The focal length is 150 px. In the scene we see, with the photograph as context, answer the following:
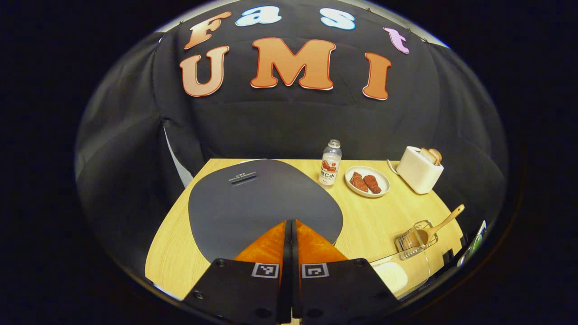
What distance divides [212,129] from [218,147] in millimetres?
126

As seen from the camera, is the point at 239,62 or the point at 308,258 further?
the point at 239,62

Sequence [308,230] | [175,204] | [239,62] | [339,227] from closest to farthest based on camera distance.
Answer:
[308,230]
[339,227]
[175,204]
[239,62]

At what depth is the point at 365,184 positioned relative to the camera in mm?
502

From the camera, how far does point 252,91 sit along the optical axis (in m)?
0.546

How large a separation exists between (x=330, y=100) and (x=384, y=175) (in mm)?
467

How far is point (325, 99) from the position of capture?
0.562 metres

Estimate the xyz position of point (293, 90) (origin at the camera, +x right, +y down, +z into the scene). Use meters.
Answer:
(0.016, -0.361, 0.541)

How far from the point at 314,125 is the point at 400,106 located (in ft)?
1.670

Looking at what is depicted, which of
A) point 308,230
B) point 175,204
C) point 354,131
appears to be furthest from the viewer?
point 354,131

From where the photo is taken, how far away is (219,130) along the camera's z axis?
2.251ft

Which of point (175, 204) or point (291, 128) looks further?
point (291, 128)

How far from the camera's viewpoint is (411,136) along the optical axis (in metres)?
0.627

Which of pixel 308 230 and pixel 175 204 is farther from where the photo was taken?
pixel 175 204

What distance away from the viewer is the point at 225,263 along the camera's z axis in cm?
6.2

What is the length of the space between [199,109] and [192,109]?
6.8 cm

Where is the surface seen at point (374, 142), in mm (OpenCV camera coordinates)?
(464, -139, 681)

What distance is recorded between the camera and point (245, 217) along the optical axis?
0.168 m

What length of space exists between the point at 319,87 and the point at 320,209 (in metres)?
0.569

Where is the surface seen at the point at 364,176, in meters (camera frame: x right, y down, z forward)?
(0.314, 0.054, 0.544)

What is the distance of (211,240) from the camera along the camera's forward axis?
0.421ft

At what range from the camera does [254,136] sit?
0.690 metres

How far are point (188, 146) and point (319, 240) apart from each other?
0.986 m
